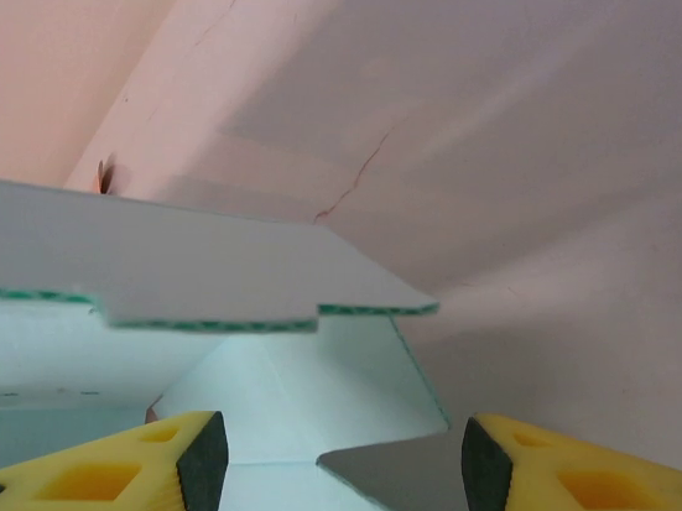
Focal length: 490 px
### Of the point at [671, 97] and the point at [345, 5], which has the smaller depth? Answer in a sentence.
That's the point at [671, 97].

### From this vantage point, how far off is the point at [530, 363]? Report lengths in cm. Answer in a sentence.
The point at [530, 363] sits about 13 centimetres away.

### Please estimate how far the point at [345, 5] lies from the point at [463, 270]. Report lengths in cm. Tell me briefly.
roughly 13 centimetres

### Can you tell me which is farther away, the point at [463, 270] or the point at [652, 55]? Tell me briefly.
Probably the point at [463, 270].

